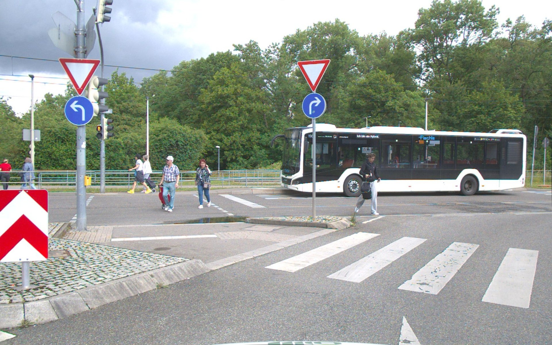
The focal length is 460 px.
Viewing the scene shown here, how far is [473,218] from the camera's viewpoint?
12816mm

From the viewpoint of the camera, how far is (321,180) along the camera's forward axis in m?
20.0

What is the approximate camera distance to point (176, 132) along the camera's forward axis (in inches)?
1633

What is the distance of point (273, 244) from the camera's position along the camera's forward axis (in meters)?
8.67

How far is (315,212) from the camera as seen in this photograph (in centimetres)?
1405

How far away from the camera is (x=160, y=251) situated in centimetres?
776

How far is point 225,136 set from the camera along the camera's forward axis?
6176 centimetres

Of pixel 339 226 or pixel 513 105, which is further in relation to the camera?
pixel 513 105

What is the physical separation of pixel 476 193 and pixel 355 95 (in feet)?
84.6

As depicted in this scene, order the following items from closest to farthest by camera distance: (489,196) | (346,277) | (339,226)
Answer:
(346,277), (339,226), (489,196)

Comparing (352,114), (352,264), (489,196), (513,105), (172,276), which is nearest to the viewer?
(172,276)

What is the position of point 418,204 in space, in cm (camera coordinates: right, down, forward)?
(496, 120, 1672)

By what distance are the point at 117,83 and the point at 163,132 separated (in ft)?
93.5

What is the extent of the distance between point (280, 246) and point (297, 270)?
1.76 m

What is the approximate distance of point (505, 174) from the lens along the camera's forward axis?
22573 millimetres

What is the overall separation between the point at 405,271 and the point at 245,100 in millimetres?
56829

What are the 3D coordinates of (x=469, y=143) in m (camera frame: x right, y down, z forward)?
(9.90, -1.32, 24.39)

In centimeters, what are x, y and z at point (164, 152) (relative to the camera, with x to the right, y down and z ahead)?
(-1029, -142, 4096)

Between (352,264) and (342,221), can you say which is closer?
(352,264)

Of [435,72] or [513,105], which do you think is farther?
[435,72]

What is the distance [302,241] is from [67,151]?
30.5m

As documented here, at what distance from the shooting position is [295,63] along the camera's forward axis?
11.3m

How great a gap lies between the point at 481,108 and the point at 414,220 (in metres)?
47.2
